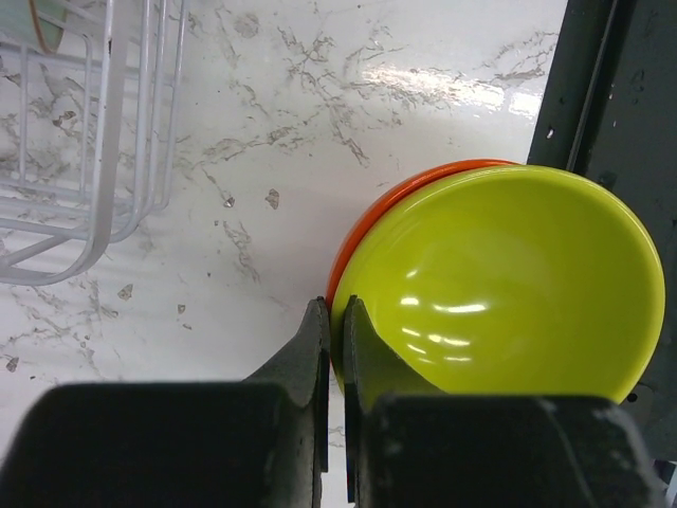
Find the distance between the spot at pixel (132, 54) and the camera. I need it in centimeters. Round it. Tell me briefly.
Depth: 22 cm.
How far from the spot at pixel (452, 127) is the spot at pixel (53, 146) (centimeters)? Round it. Tell me briefly.
Best guess: 22 cm.
Locate the black base rail with one point.
(603, 105)
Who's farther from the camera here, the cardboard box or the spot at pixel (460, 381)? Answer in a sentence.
There isn't a cardboard box in this view.
